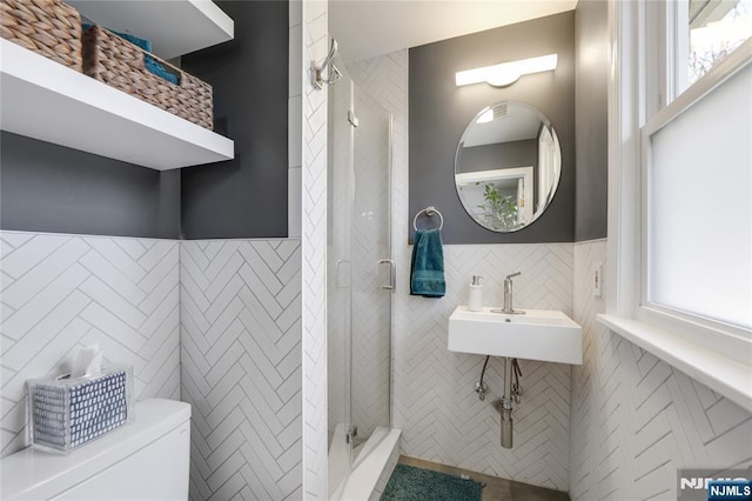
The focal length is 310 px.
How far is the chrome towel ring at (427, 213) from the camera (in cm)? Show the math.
Opposite edges: (412, 221), (443, 221)
Physical span ~ 19.6 cm
Span in pixels = 443 - 412 = 31 px
Depth = focal length * physical span / span in pixels = 310 * 19.6 / 31 = 196.0 cm
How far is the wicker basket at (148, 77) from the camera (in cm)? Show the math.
Opposite edges: (82, 45), (213, 106)
Physical span ~ 39.6 cm
Span in pixels = sqrt((213 - 82)**2 + (106 - 45)**2) = 145 px
Depth = focal length * physical span / span in pixels = 310 * 39.6 / 145 = 84.7 cm
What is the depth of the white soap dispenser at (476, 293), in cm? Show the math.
Opposite edges: (475, 275), (474, 310)
Physical span ~ 20.0 cm
Span in pixels = sqrt((475 - 474)**2 + (310 - 275)**2) = 35 px
Depth = focal length * physical span / span in pixels = 310 * 20.0 / 35 = 177.1 cm
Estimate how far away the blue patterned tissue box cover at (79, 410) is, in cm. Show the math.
Opposite edges: (26, 410), (131, 410)
Physical span ~ 27.1 cm
Span in pixels = 131 - 26 = 105 px
Depth = focal length * physical span / span in pixels = 310 * 27.1 / 105 = 80.0 cm
